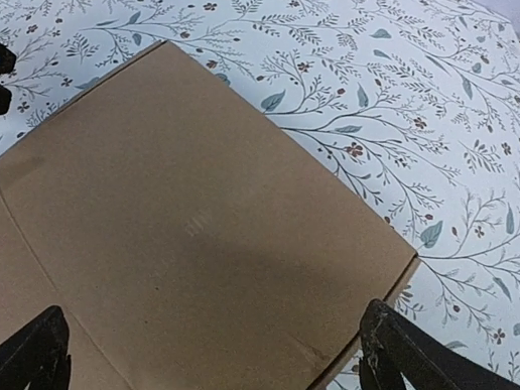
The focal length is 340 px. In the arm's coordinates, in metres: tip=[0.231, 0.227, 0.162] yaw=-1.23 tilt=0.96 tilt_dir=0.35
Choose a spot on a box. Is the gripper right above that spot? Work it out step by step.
Box: at (210, 262)
Going straight down, the gripper lands at: (217, 329)
Gap right in the picture ≈ -0.004 m
Gap up in the picture ≈ 0.040 m
Picture right, in the arm's axes = (cos(yaw), sin(yaw)) = (cos(-1.23), sin(-1.23)) = (0.334, -0.942)
Picture up, in the arm's axes = (-sin(yaw), cos(yaw)) = (0.942, 0.334)
Move = gap right × picture right + gap up × picture up = -0.004 × (0.334, -0.942) + 0.040 × (0.942, 0.334) = (0.036, 0.017) m
Goal = tip + move = (0.231, 0.227) + (0.036, 0.017) = (0.267, 0.244) m
Distance to move = √(0.036² + 0.017²) = 0.040 m
Lined up (within 0.02 m)? 0.040 ≥ 0.02, so no
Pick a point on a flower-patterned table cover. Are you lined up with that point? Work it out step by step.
Flower-patterned table cover: at (388, 74)
Going straight down, the gripper lands at: (217, 329)
Gap right in the picture ≈ 0.199 m
Gap up in the picture ≈ 0.242 m
Picture right, in the arm's axes = (cos(yaw), sin(yaw)) = (cos(-1.23), sin(-1.23)) = (0.334, -0.942)
Picture up, in the arm's axes = (-sin(yaw), cos(yaw)) = (0.942, 0.334)
Move = gap right × picture right + gap up × picture up = 0.199 × (0.334, -0.942) + 0.242 × (0.942, 0.334) = (0.294, -0.107) m
Goal = tip + move = (0.231, 0.227) + (0.294, -0.107) = (0.525, 0.120) m
Distance to move = √(0.294² + (-0.107)²) = 0.313 m
Lined up (within 0.02 m)? 0.313 ≥ 0.02, so no
